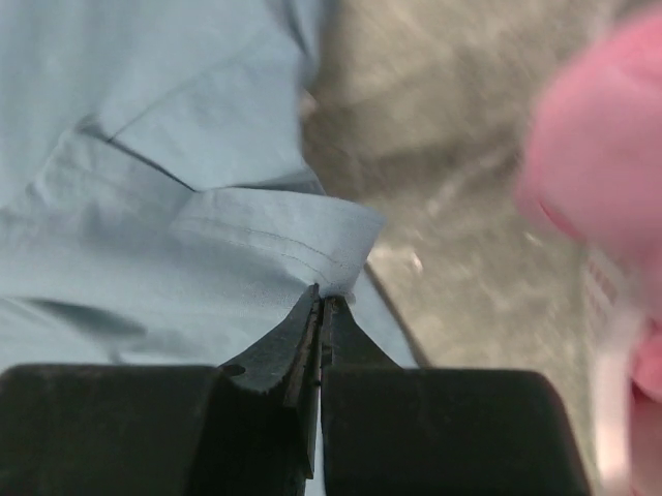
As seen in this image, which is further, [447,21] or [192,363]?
[192,363]

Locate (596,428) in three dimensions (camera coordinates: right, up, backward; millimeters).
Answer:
(89, -63, -139)

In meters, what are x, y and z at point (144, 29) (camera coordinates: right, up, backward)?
(-0.093, 0.103, -0.191)

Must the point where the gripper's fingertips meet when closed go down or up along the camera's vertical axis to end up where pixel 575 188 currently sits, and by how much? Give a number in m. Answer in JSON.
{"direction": "up", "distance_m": 0.034}

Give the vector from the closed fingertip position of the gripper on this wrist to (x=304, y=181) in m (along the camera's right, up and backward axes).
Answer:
(-0.012, 0.051, -0.055)

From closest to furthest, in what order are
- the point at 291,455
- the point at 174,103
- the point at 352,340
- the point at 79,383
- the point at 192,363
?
the point at 79,383 < the point at 291,455 < the point at 352,340 < the point at 174,103 < the point at 192,363

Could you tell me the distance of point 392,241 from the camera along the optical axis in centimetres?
21.7

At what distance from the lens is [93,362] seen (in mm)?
274

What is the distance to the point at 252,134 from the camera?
0.652 ft

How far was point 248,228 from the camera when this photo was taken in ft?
0.68

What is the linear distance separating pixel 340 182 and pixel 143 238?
11.6cm

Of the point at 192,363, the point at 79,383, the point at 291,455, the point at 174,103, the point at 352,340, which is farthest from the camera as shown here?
the point at 192,363

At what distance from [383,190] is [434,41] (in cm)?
7.1

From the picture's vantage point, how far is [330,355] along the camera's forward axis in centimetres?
8.5

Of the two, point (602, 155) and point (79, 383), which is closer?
point (79, 383)

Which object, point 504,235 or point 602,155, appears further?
point 504,235

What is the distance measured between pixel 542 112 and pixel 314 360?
10.6cm

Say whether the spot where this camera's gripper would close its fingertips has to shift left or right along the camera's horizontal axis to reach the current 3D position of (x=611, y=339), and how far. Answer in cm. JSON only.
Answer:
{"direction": "right", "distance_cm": 9.0}

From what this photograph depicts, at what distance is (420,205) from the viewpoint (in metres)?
0.21

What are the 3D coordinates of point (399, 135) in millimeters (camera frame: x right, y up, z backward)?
(29, 53, -197)

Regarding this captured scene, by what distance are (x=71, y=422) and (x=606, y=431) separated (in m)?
0.16

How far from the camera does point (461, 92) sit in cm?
18.5

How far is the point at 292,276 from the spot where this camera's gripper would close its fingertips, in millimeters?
53

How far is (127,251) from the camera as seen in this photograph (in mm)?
230

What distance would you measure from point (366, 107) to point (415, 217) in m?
0.06

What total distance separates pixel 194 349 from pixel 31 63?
0.592 feet

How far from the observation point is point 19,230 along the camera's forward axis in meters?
0.24
